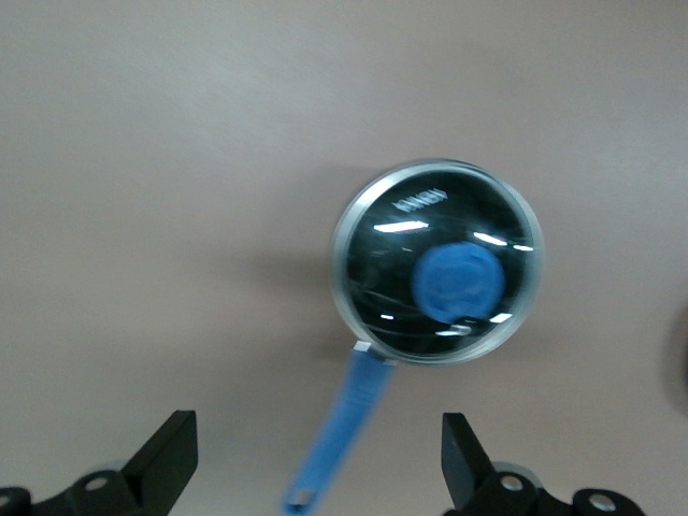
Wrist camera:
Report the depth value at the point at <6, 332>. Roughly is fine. The distance between the lens and the point at <6, 332> is 41cm.
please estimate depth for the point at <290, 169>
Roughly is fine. The distance between the lens and the point at <290, 169> is 40cm.
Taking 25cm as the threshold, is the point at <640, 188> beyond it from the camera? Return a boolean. True
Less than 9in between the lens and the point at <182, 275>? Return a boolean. False
